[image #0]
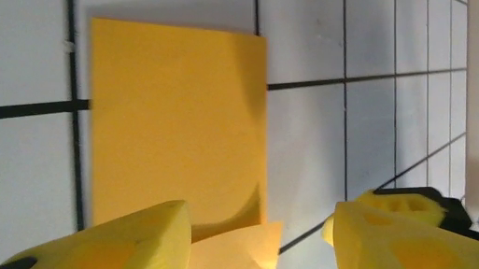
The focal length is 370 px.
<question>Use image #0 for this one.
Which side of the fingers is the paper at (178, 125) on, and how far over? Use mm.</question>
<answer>left: 36 millimetres</answer>
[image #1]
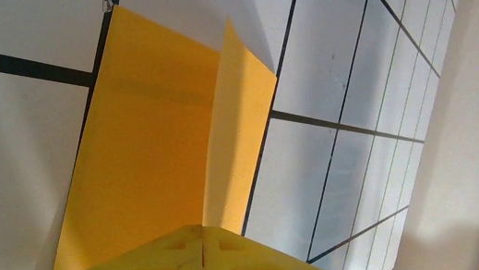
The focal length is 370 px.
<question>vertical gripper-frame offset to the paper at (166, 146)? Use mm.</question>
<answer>up: 5 millimetres</answer>
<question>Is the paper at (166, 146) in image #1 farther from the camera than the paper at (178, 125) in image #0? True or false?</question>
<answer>false</answer>
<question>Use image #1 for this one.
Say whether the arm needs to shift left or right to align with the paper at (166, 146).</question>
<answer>left</answer>
